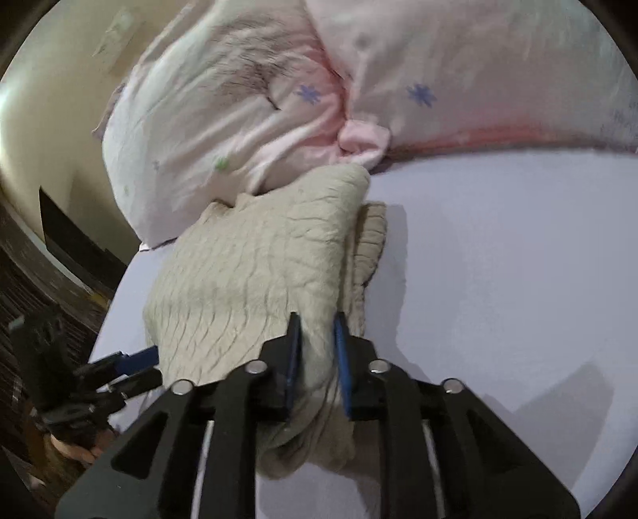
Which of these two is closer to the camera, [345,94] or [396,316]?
[396,316]

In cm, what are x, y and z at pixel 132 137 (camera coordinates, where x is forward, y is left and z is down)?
(29.2, 31.4, -21.3)

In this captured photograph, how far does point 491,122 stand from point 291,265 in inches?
10.00

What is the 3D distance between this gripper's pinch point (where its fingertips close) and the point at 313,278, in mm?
29

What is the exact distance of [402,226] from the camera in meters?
0.216

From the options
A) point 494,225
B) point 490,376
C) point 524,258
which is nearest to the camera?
point 490,376

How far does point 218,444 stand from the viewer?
0.047 m

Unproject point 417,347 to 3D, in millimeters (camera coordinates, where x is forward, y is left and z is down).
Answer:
(149, -68, 57)

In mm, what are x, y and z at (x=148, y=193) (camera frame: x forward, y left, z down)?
(360, 308, -126)

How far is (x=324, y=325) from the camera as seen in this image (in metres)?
0.124

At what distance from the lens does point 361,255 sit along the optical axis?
184 mm

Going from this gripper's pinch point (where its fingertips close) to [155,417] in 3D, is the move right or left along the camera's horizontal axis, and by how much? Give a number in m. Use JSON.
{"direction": "left", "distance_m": 0.051}

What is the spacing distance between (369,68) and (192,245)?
267mm

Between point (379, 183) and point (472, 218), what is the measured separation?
121 mm

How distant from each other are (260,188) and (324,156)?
0.326 feet

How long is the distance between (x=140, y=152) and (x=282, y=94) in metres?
0.262

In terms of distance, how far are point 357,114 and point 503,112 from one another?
0.169 meters

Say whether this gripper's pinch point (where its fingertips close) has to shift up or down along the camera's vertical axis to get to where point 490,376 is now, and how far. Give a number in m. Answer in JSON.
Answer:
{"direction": "down", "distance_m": 0.033}

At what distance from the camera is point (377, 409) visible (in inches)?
2.69

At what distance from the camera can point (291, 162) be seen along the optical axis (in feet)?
0.949

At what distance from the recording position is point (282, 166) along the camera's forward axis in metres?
0.294

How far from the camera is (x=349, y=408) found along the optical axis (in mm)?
70

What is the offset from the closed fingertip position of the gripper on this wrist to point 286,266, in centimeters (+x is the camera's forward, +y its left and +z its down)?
(2.3, 2.0, -3.4)

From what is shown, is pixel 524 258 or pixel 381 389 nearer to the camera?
pixel 381 389

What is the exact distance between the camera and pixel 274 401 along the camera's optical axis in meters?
0.070

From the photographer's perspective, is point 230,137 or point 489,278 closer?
point 489,278

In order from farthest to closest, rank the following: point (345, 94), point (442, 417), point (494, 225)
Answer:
point (345, 94) > point (494, 225) > point (442, 417)
